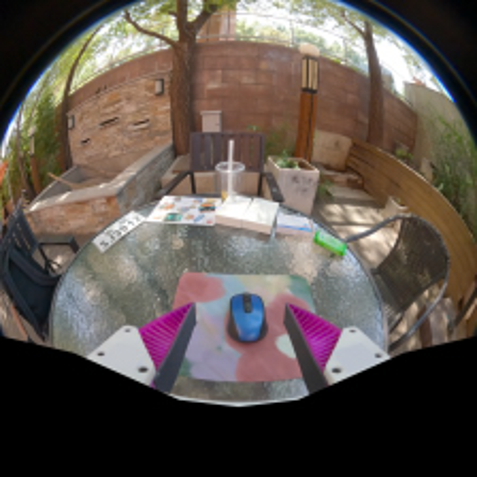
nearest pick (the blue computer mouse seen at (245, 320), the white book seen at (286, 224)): The blue computer mouse.
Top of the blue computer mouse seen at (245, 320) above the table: 3.8 cm.
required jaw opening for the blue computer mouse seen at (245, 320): 5.5 cm.
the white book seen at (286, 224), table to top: 1.6 cm.
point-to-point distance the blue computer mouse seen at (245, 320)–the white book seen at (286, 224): 29.1 cm.
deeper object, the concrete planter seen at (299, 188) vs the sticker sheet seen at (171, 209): The concrete planter.
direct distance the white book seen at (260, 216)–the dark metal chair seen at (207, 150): 82.6 cm.
